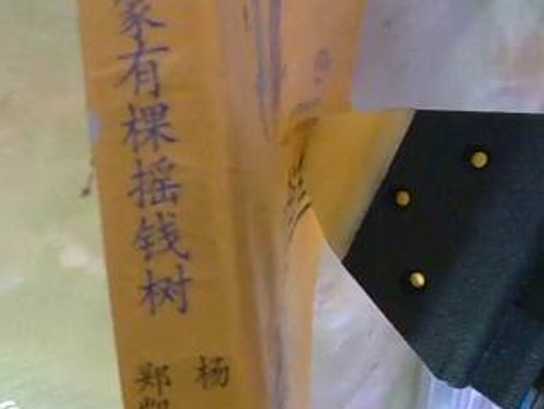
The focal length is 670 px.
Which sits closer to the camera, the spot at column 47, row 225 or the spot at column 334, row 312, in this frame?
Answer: the spot at column 47, row 225
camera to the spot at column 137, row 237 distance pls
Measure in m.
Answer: 0.054 m
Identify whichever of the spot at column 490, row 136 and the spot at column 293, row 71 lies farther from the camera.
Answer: the spot at column 293, row 71
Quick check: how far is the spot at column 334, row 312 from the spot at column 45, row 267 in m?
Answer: 0.107 m
